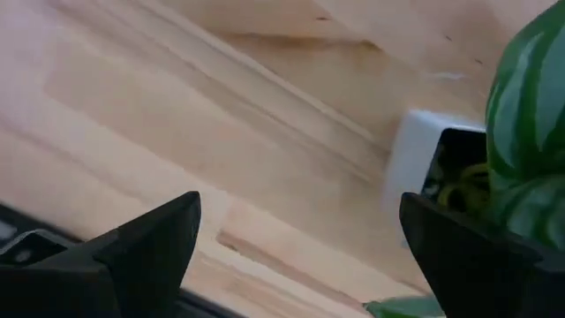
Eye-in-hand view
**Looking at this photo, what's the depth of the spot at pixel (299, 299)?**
About 25.2 centimeters

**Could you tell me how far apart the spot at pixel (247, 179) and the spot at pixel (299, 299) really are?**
About 12.3 centimeters

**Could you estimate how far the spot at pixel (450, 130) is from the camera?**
About 19.0 centimeters

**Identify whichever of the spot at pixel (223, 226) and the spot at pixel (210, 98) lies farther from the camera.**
The spot at pixel (223, 226)

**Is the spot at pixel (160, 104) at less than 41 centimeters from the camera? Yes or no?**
Yes

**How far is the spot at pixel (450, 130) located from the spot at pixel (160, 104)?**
About 19.5 centimeters

